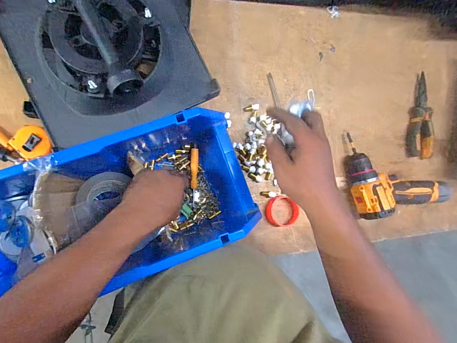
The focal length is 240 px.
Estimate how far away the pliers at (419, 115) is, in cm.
57.2
